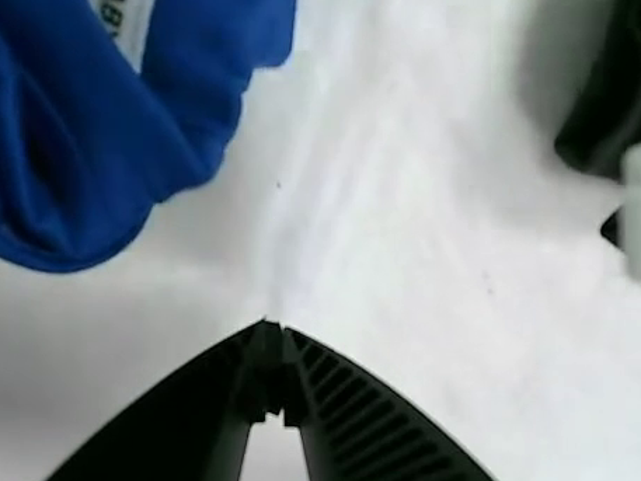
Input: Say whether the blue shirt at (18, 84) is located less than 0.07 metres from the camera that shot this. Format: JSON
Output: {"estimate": false}
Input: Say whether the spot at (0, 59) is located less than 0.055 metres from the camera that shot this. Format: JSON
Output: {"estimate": false}
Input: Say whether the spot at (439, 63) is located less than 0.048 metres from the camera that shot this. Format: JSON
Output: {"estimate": false}
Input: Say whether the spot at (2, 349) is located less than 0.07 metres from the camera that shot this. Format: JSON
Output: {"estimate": false}
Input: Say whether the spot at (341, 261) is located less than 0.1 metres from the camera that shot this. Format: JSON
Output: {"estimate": false}
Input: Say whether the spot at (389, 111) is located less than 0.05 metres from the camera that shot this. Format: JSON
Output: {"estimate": false}
